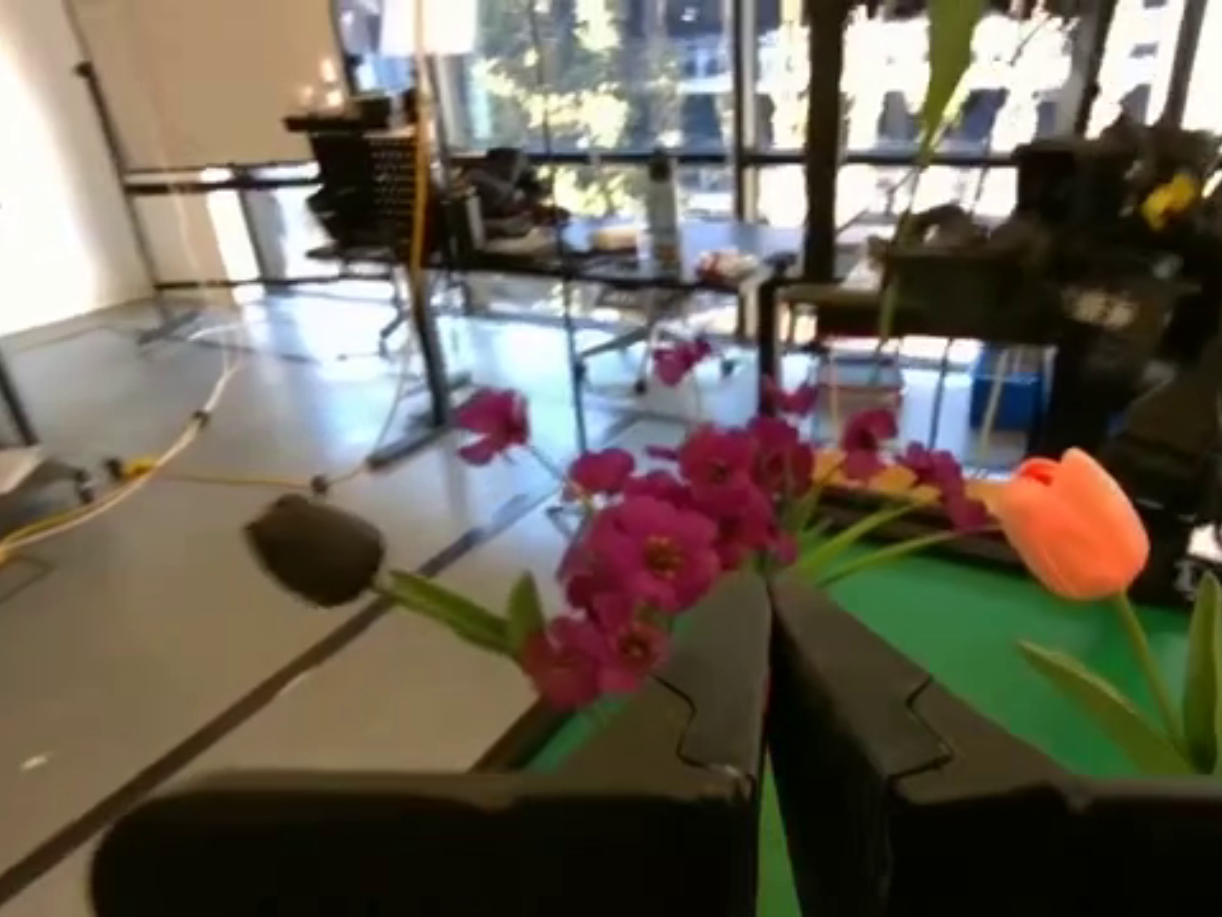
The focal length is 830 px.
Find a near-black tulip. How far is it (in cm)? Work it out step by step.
Position in the image: (316, 546)
Endpoints: (255, 520), (376, 580)
Size in pixels = sqrt((376 - 255)^2 + (580 - 520)^2) = 135 px
Actual size: about 4.5 cm
Depth = focal length * actual size / size in pixels = 830 * 4.5 / 135 = 27.7 cm
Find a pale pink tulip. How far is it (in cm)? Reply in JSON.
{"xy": [1067, 520], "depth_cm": 23.9}
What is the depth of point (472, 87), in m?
3.804
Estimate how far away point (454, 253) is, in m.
2.428
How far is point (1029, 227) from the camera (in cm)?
44.7
